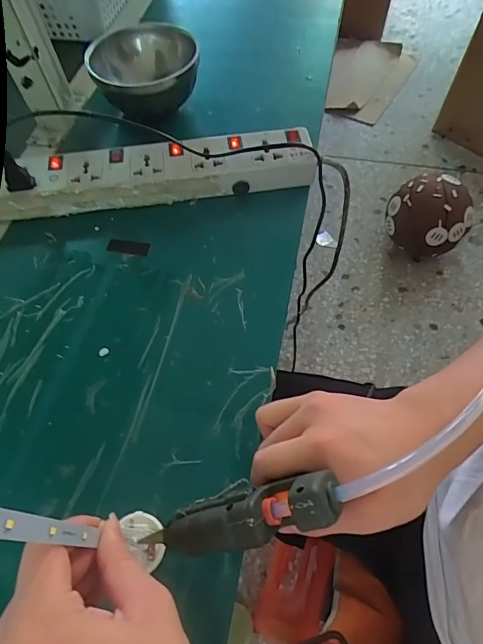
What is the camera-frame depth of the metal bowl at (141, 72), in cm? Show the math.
Edges: (83, 59), (199, 59)
True span parallel to the image plane ≈ 13.8 cm
Span in pixels = 199 - 83 = 116 px
Focal length ≈ 420 px
Distance from the camera = focal length × true span / span in pixels = 420 × 13.8 / 116 = 50.0 cm
